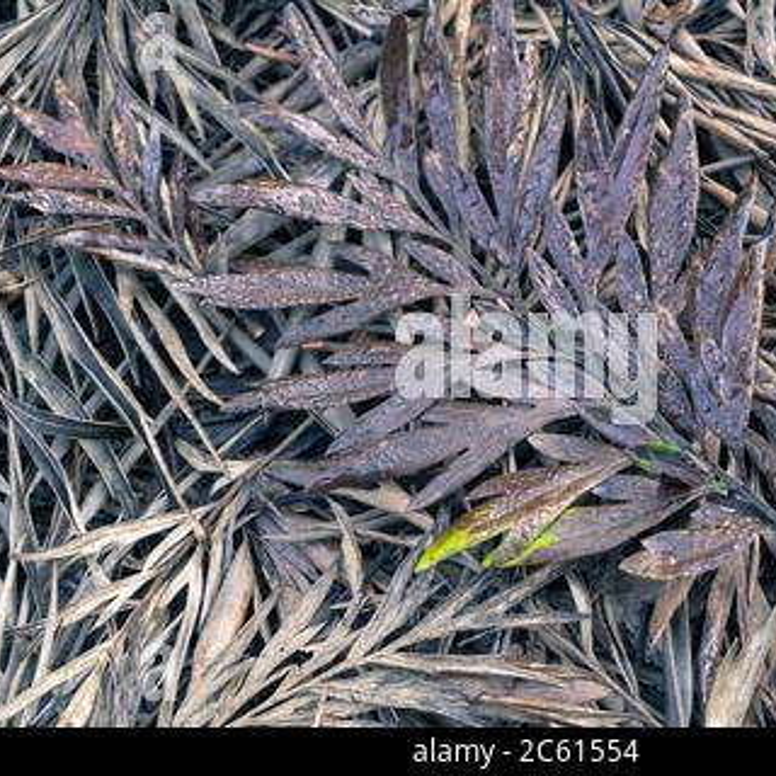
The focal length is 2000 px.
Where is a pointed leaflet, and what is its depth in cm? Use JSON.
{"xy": [721, 326], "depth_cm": 53.3}
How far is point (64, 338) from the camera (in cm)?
56.4
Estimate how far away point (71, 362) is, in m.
0.567
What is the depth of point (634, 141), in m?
0.548
